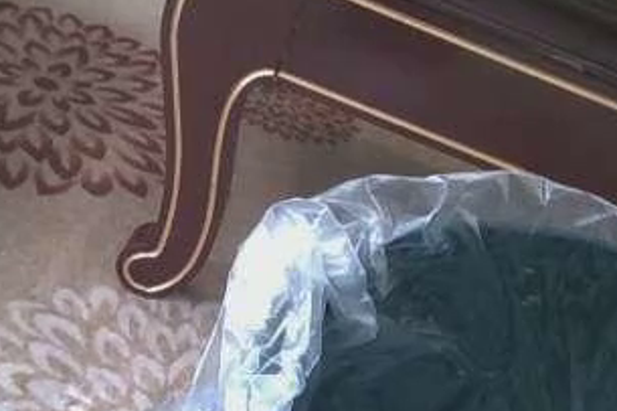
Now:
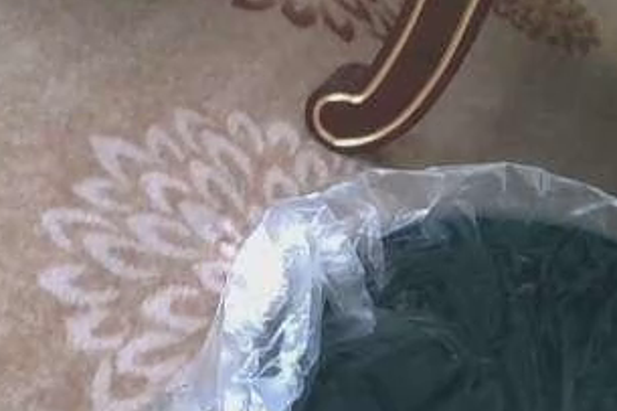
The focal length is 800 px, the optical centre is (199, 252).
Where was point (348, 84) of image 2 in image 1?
[143, 243]
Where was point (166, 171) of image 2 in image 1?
[11, 359]
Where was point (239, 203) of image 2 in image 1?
[78, 368]
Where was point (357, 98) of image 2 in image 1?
[153, 252]
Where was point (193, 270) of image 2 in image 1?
out of view
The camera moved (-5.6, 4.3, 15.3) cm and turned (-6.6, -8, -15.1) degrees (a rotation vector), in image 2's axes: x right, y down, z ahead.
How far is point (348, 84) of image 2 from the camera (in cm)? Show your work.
In image 1: (143, 243)
Lens distortion: small
With the camera's turn undone = (143, 243) rotated by (6.6, 8, 15.1) degrees = (270, 151)
Shift in x = 270 - 348 = -78 px
Pixels from centre = 270 - 199 = 71 px
Depth = (focal length * move right - pixels from centre * move ahead) / shift = (800 * (-5.6) - 71 * 15.3) / (-78) = (-4480 - 1086.3) / (-78) = -5566.3 / (-78) = 71.4 cm
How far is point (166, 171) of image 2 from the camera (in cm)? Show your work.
In image 1: (11, 359)
Lens distortion: small
With the camera's turn undone = (11, 359) rotated by (6.6, 8, 15.1) degrees = (117, 229)
Shift in y = 229 - 171 = 58 px
Pixels from centre = 229 - 252 = -23 px
Depth = (focal length * move down - pixels from centre * move ahead) / shift = (800 * 4.3 - (-23) * 15.3) / 58 = (3440 - (-351.9)) / 58 = 3791.9 / 58 = 65.4 cm
